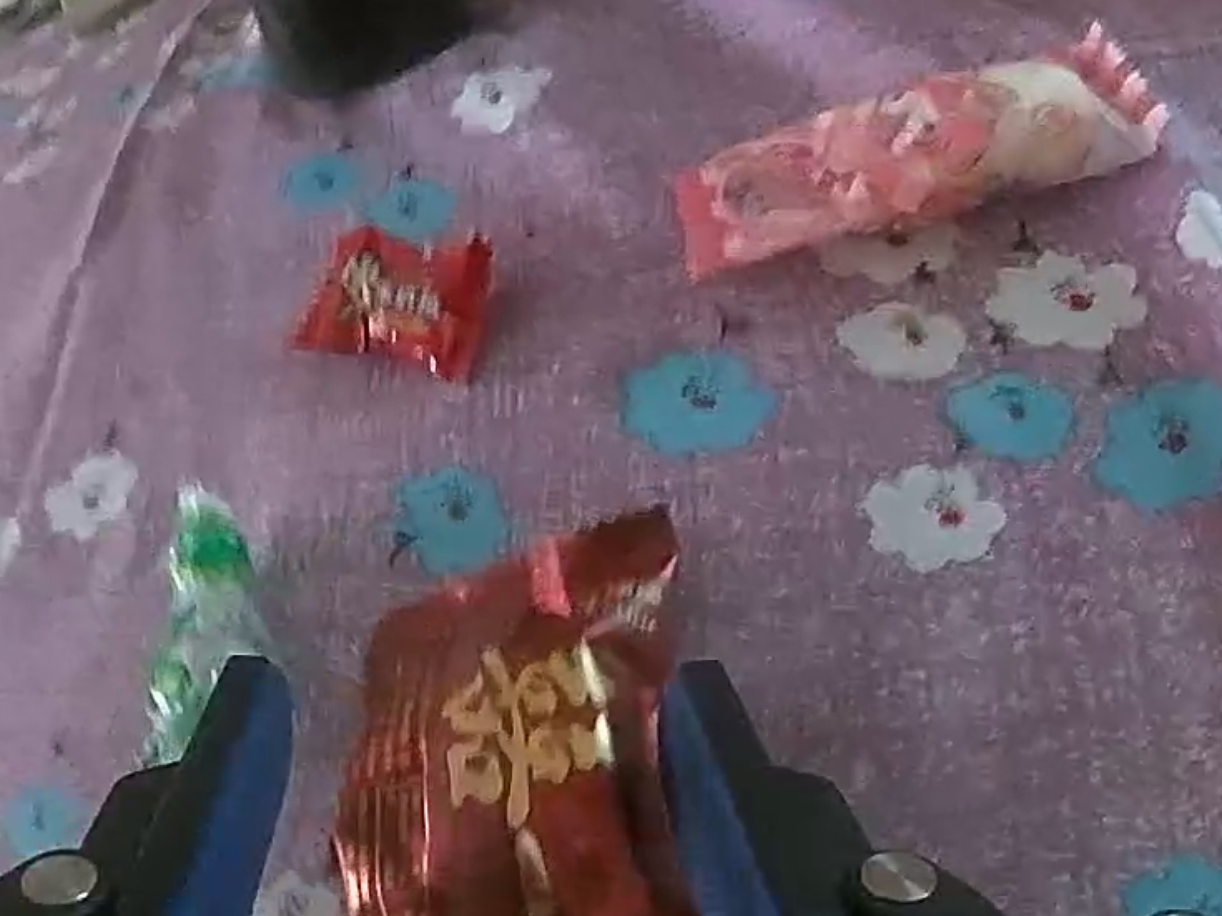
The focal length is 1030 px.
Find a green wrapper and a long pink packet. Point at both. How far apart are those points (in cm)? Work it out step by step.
Green wrapper: pixel (202, 607), depth: about 16.4 cm
Long pink packet: pixel (921, 160), depth: about 16.1 cm
Difference across the image: about 14.4 cm
Depth difference = 16.4 - 16.1 = 0.3 cm
Distance = sqrt(difference across the image^2 + depth difference^2) = sqrt(14.4^2 + 0.3^2) = 14.4 cm
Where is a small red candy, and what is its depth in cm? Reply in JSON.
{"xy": [396, 306], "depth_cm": 19.6}
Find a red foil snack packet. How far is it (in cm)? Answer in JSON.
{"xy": [522, 785], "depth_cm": 10.7}
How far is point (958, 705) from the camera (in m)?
0.121
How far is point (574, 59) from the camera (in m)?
0.238
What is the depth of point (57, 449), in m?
0.227
